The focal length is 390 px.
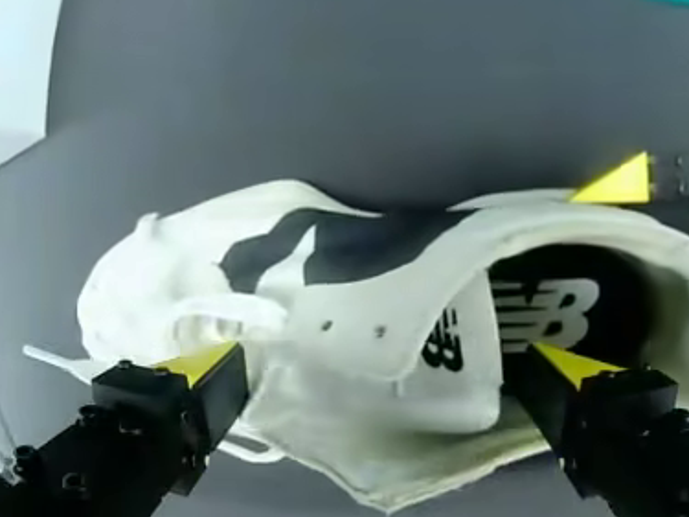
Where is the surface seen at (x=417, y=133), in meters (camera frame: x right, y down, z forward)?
(0.035, -0.060, 0.178)

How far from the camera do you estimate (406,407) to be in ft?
0.340

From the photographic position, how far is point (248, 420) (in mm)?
118

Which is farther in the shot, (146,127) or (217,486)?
(217,486)

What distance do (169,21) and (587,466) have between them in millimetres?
291

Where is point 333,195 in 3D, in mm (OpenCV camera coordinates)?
(-6, -31, 190)

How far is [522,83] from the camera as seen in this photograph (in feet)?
0.536

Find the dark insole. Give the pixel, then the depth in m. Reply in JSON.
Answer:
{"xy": [563, 306], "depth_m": 0.139}

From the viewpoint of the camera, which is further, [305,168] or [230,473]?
[230,473]

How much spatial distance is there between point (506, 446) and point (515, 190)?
0.393 feet

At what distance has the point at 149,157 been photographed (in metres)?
0.210

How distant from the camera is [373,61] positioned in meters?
0.178

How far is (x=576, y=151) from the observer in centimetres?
16.2

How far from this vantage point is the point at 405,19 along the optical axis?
0.171 m

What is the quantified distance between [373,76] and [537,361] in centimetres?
15.1

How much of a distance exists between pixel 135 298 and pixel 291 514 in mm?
181

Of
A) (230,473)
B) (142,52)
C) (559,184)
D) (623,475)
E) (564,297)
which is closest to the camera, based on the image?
(623,475)

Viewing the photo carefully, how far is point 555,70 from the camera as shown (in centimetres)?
15.9
